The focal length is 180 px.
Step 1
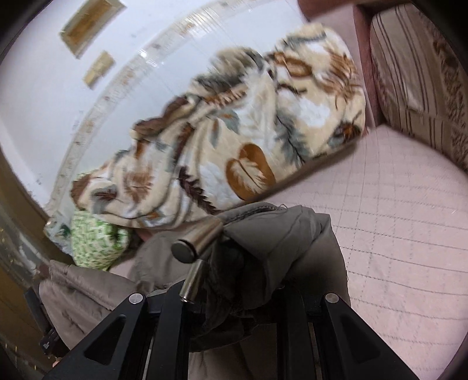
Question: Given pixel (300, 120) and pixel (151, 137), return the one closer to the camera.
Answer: pixel (300, 120)

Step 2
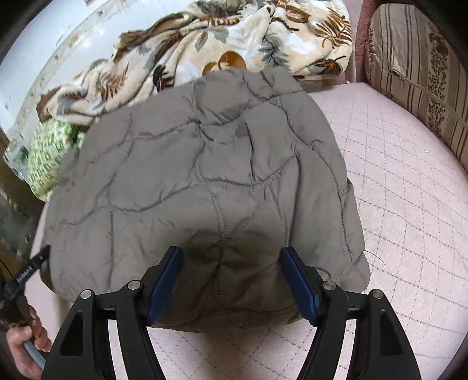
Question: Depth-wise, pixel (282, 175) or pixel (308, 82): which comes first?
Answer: pixel (282, 175)

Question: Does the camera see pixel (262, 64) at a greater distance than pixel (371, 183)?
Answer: Yes

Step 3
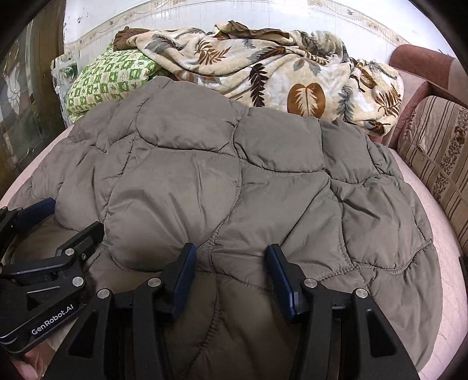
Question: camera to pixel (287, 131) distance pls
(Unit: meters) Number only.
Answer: 0.153

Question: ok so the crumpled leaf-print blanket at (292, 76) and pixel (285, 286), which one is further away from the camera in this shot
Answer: crumpled leaf-print blanket at (292, 76)

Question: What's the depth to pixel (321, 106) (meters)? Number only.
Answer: 0.395

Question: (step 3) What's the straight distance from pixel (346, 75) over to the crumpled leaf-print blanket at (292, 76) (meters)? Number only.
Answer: 0.191

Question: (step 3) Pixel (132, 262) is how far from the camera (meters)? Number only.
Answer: 0.103

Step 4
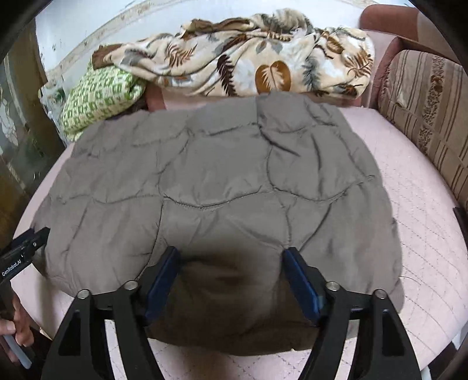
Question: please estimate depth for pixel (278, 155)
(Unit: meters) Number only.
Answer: 0.151

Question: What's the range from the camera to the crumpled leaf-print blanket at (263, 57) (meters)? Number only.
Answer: 0.407

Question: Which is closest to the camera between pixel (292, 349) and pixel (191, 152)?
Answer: pixel (292, 349)

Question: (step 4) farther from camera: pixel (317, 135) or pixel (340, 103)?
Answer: pixel (340, 103)

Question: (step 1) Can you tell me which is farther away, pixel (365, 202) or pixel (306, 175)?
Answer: pixel (306, 175)

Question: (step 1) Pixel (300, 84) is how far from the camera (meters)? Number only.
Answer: 0.351

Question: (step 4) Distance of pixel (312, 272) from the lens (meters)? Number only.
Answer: 0.081

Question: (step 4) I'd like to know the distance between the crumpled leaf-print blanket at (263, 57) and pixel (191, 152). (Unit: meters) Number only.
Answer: 0.472

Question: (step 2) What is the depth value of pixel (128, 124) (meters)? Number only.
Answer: 0.198

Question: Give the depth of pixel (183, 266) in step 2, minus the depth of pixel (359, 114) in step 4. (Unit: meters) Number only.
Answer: -0.295

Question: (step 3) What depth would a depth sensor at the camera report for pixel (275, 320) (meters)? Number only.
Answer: 0.080

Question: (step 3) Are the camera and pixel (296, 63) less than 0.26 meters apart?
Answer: No

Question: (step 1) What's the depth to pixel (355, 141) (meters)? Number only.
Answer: 0.361

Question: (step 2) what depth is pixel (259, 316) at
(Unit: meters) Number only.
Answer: 0.104

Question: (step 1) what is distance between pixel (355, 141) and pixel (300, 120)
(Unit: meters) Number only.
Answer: 0.181

